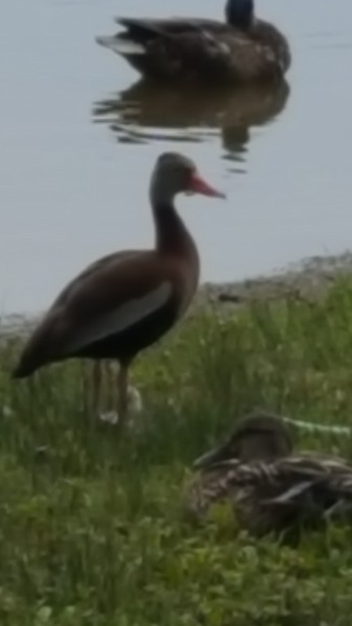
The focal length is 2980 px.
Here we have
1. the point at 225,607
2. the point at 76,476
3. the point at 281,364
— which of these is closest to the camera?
the point at 225,607

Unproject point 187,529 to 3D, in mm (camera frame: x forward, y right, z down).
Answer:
(7378, 27, 536)

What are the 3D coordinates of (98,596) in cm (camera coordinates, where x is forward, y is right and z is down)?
(677, -18, 64)

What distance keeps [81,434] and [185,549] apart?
1.27 metres

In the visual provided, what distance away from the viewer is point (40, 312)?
480 inches

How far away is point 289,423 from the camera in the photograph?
26.5 ft

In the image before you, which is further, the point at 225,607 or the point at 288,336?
the point at 288,336

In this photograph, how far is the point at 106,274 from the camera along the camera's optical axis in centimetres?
876

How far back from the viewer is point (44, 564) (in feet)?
23.1

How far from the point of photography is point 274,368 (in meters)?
9.45

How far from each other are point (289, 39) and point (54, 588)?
489 inches

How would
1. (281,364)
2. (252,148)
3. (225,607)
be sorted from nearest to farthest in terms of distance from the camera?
(225,607) → (281,364) → (252,148)

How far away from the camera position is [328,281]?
12412mm

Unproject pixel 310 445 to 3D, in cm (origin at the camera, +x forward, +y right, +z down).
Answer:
(815, 37, 36)

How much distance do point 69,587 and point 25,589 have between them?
10cm

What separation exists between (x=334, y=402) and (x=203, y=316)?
2498 mm

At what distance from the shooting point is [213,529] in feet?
23.9

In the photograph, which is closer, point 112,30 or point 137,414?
point 137,414

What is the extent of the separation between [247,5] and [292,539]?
36.7 feet

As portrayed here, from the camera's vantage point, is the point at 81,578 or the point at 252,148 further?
the point at 252,148

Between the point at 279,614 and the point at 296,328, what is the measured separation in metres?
3.78

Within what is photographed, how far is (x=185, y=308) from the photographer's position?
29.0ft

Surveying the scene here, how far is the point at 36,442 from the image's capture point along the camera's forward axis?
8.34m
